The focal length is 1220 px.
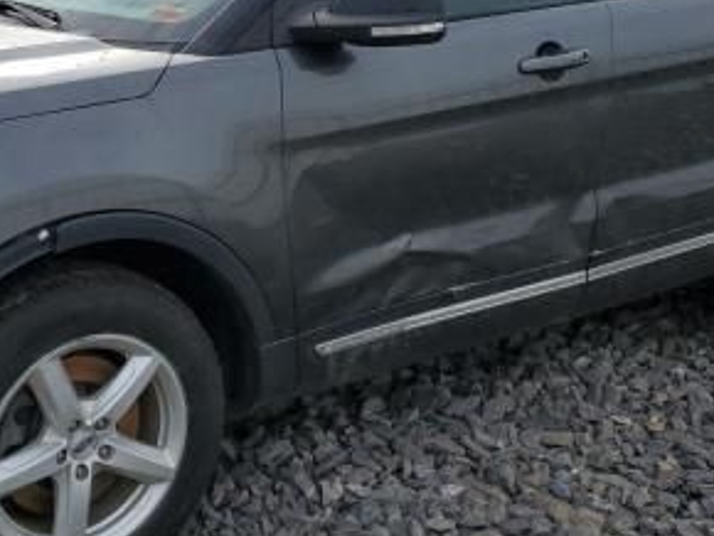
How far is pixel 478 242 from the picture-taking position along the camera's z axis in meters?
3.50

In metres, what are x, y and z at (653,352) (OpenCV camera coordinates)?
(1.06, 0.30, 4.57)

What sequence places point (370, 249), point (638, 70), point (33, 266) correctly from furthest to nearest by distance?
point (638, 70) → point (370, 249) → point (33, 266)

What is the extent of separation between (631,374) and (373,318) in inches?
55.5

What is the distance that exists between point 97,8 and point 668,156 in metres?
1.90

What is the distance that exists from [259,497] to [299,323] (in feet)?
1.91

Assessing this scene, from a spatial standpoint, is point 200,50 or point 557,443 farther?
point 557,443

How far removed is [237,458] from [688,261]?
167cm

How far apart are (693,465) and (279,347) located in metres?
1.41

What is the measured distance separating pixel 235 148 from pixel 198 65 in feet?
0.72

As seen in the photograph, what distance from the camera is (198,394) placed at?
293 cm

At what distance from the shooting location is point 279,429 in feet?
12.5

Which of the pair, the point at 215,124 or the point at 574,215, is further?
the point at 574,215

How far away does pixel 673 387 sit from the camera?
4304 millimetres

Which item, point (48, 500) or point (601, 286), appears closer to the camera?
point (48, 500)

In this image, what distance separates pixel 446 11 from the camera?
3.40 m

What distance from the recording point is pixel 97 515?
2.90 metres

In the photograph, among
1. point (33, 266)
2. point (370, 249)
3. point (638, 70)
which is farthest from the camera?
point (638, 70)

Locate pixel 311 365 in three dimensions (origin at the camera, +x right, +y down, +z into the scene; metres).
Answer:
(-0.12, 0.25, 3.21)

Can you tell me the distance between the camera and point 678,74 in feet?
13.0

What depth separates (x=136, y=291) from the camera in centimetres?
277

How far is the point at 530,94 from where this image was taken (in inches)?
139

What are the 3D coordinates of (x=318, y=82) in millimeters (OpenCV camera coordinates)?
(-97, -467, 3045)
